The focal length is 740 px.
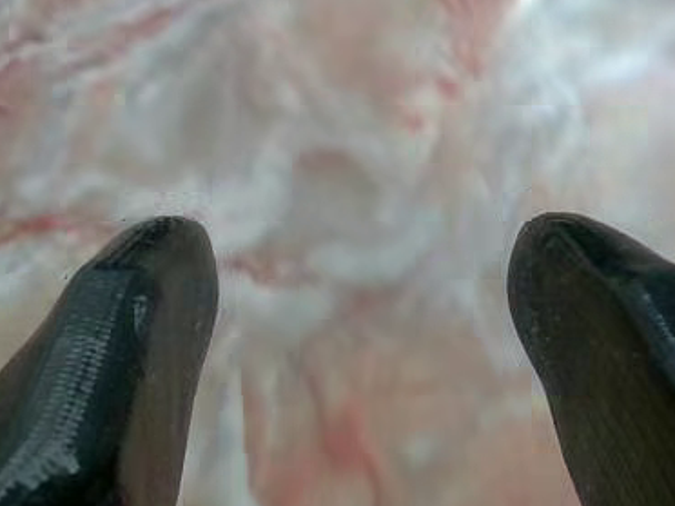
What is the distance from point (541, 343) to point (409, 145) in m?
0.238

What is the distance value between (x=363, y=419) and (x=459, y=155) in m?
0.118

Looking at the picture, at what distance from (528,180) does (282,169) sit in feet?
0.419

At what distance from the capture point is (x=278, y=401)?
0.297 m

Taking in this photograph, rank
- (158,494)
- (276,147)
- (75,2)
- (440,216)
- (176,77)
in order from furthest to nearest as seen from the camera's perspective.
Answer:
(75,2)
(176,77)
(276,147)
(440,216)
(158,494)

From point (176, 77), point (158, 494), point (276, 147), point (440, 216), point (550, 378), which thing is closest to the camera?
point (158, 494)

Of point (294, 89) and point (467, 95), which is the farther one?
point (294, 89)

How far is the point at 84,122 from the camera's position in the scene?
0.489m

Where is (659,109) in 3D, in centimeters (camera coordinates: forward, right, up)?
(27.7, 12.1, 5.4)

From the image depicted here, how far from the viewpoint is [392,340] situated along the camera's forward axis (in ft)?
0.936

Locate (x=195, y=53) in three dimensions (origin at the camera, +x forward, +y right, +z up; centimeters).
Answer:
(46.4, -9.2, 12.9)

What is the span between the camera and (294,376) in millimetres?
299

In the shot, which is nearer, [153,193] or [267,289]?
[267,289]

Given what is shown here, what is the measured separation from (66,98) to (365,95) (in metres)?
0.268

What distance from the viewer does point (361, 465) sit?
266 mm

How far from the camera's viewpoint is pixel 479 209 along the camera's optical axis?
11.63 inches

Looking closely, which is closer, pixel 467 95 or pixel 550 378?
pixel 550 378

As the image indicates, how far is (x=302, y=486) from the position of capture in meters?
0.273

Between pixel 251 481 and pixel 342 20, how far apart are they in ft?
0.815

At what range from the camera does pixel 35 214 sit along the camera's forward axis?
0.458 metres

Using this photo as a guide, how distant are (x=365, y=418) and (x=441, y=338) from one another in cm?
4.0

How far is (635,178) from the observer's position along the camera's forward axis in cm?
26.9

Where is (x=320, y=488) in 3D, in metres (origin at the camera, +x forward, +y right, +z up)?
(0.270, -0.006, -0.084)
